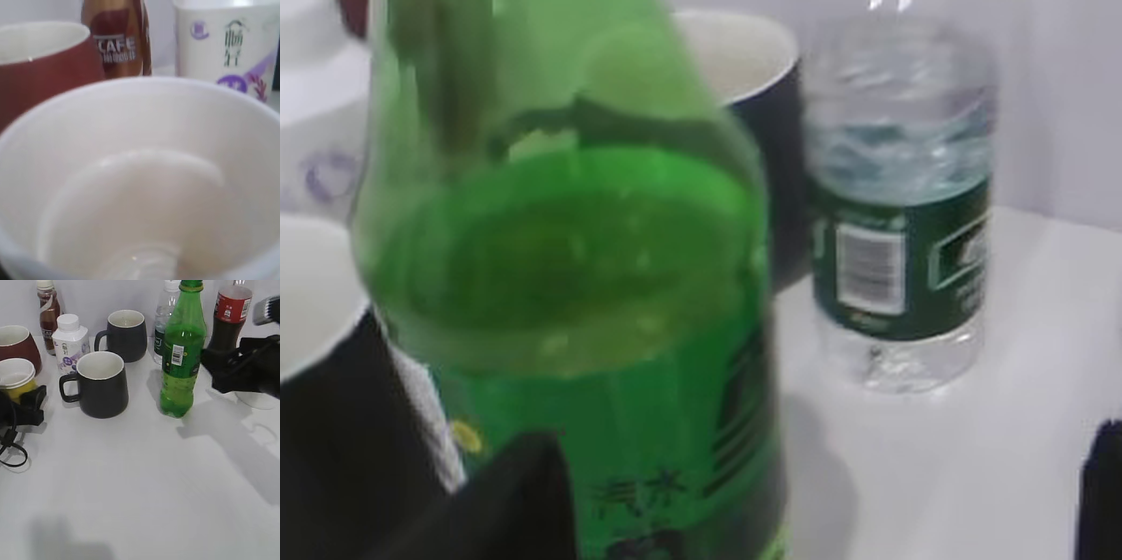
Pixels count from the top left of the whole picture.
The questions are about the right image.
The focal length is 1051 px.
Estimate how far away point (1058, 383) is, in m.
0.342
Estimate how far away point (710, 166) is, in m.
0.145
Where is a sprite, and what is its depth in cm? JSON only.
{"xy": [581, 356], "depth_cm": 14.0}
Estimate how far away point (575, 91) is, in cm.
13.4
